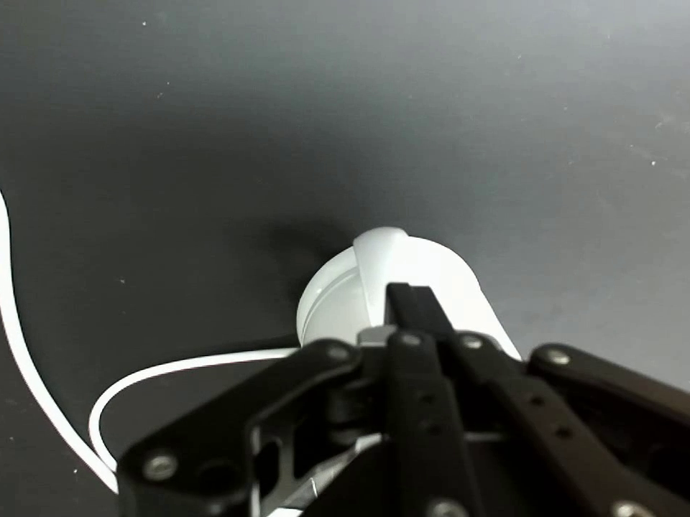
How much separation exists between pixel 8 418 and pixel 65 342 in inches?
3.65

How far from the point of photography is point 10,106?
0.298m

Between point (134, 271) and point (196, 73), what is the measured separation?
0.141 metres

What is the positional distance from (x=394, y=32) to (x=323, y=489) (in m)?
0.279

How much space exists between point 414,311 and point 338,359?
1.51 inches

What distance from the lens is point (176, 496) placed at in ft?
0.262

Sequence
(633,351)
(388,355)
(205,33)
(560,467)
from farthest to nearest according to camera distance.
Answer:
(633,351), (205,33), (388,355), (560,467)

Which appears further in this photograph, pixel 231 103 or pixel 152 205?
pixel 152 205

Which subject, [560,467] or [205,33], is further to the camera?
[205,33]

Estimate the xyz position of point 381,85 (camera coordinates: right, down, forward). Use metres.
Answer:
(0.021, -0.104, 0.319)

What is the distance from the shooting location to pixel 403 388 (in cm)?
10.2

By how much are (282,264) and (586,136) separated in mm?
216

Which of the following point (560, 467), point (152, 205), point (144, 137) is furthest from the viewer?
point (152, 205)

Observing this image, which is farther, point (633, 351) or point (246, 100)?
point (633, 351)

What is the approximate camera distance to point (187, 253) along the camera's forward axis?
13.96 inches

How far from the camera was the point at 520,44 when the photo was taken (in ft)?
1.042

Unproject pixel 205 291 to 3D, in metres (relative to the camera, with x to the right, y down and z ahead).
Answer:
(-0.099, 0.023, 0.369)

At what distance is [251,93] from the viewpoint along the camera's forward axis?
1.023 feet

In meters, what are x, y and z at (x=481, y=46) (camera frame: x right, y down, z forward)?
(0.079, -0.125, 0.315)

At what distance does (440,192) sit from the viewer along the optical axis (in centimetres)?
35.6

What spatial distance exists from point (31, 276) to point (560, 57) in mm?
367

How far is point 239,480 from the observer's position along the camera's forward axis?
8.5 centimetres

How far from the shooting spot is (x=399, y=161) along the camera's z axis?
1.123ft
